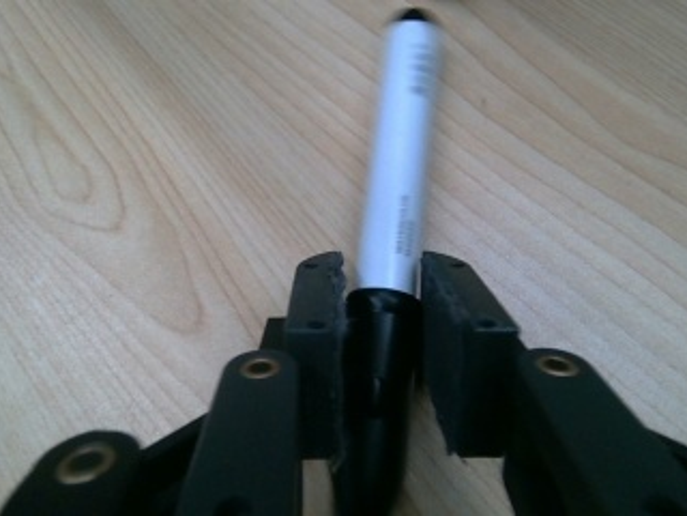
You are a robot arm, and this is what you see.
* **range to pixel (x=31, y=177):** 0.129 meters
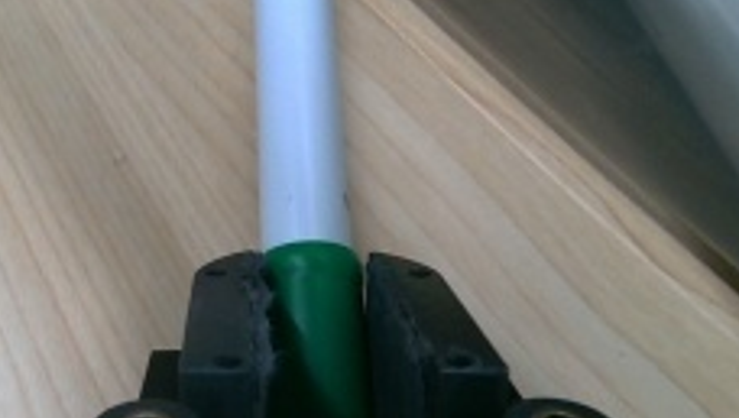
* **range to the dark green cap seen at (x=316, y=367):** 0.085 meters
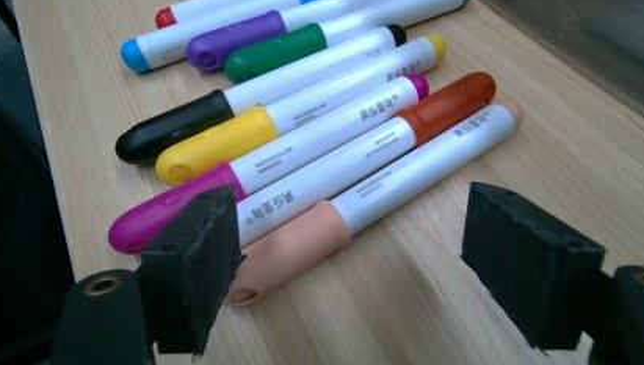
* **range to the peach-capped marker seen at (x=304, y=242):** 0.112 meters
